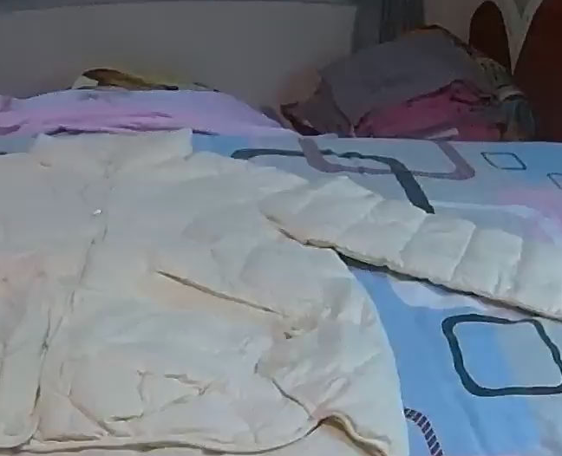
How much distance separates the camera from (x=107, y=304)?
0.483m

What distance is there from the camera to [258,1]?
2.181 meters

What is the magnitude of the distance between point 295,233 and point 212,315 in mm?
175

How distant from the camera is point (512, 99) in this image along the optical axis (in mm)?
1735

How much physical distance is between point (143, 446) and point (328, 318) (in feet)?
0.625

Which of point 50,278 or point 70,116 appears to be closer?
point 50,278

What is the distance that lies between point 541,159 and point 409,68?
93.1 cm

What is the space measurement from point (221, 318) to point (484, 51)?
1.948 m

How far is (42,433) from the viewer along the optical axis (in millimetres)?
356

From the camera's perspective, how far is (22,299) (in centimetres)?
47.8

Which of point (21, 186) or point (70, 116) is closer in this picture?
point (21, 186)

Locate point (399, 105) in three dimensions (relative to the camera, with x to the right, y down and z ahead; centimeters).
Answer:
(32.9, -33.5, 174.1)

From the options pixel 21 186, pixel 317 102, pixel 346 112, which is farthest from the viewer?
pixel 317 102

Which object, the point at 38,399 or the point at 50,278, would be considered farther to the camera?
the point at 50,278

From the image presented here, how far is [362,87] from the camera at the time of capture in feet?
6.222

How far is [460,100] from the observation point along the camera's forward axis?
1.717 meters

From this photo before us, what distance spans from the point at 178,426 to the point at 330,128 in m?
1.563

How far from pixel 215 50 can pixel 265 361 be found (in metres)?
1.913

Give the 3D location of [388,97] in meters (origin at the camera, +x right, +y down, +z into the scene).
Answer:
(0.308, -0.366, 1.793)

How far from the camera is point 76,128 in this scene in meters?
1.082

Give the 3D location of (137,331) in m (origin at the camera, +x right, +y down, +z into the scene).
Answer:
(-0.102, 0.074, 0.455)

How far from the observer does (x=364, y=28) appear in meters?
2.231

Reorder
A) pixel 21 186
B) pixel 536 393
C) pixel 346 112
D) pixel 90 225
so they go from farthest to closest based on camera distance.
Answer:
pixel 346 112 → pixel 21 186 → pixel 90 225 → pixel 536 393
